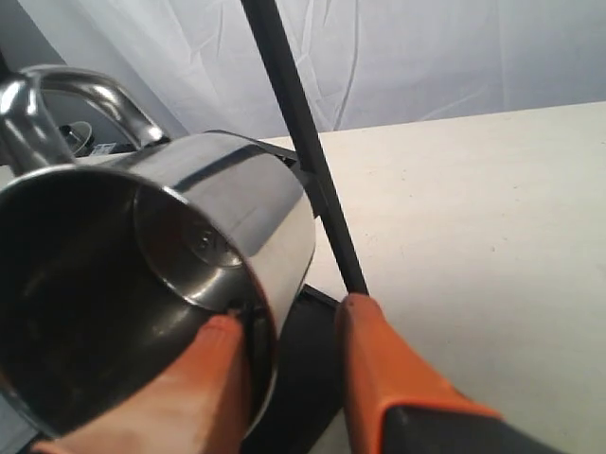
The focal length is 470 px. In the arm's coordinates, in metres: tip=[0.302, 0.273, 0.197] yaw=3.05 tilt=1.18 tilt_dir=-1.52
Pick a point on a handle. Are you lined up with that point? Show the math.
Handle: pixel (85, 91)
Going straight down, the gripper lands: below the picture
Error right in the picture ≈ -0.052 m
Error up in the picture ≈ 0.064 m
Picture right, in the arm's axes = (cos(yaw), sin(yaw)) = (cos(3.05), sin(3.05)) = (-0.996, 0.091)
Picture up, in the arm's axes = (-sin(yaw), cos(yaw)) = (-0.091, -0.996)
Move = error right · picture right + error up · picture up = -0.052 · (-0.996, 0.091) + 0.064 · (-0.091, -0.996) = (0.046, -0.068) m
New position = tip + move = (0.302, 0.273) + (0.046, -0.068) = (0.348, 0.205) m
Length of the move = √(0.046² + (-0.068)²) = 0.082 m
Lined up (within 0.02 m)? 0.082 ≥ 0.02, so no
